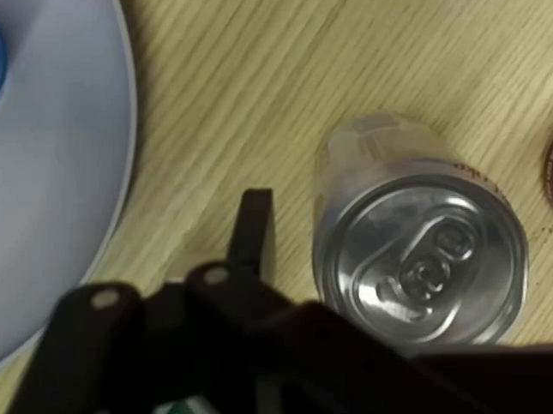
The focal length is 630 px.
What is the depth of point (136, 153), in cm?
26.1
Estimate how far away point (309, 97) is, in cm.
25.9
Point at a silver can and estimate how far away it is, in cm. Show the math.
Location: (420, 250)
Edge pixels: (315, 229), (521, 229)
Size in pixels = 521 - 315 = 206 px
Real size ≈ 5.3 cm
Depth = focal length · real size / size in pixels = 630 · 5.3 / 206 = 16.2 cm
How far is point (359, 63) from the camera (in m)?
0.26
